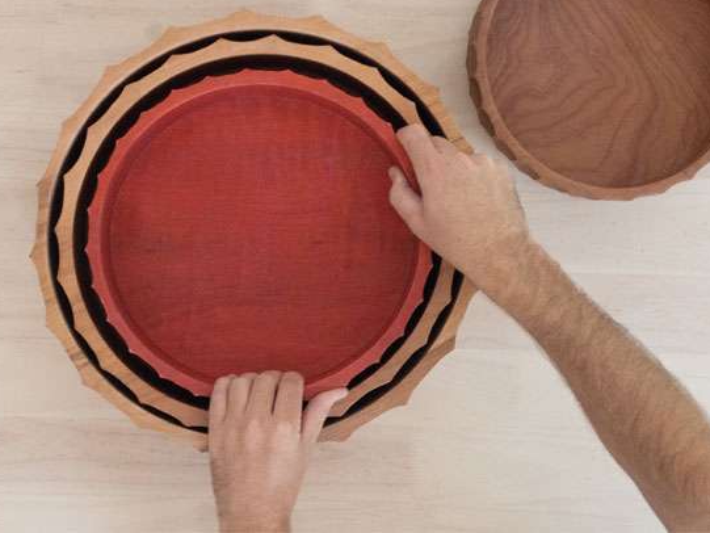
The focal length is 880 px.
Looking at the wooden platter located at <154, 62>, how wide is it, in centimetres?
around 38.5 centimetres
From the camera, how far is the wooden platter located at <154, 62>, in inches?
around 31.2 inches
